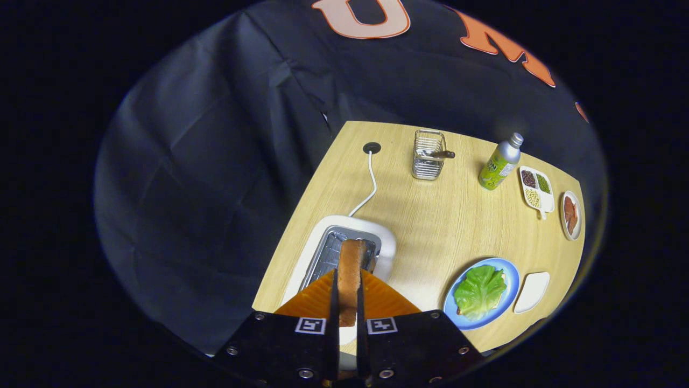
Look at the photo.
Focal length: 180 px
Find the distance between point (253, 274) and the camera. Give it in mm.
Answer: 681 mm
Where along the depth axis is point (475, 262), counting from the camera (mm)?
Answer: 301 mm
How far does point (379, 200) lie from the point of view of this shot (mm)?
Answer: 444 mm
I'm wondering how far point (253, 274) is from point (402, 143). Give it in mm.
Answer: 889 mm
How far is point (311, 163) from me, looking through this camera (mm)?
Answer: 963 mm
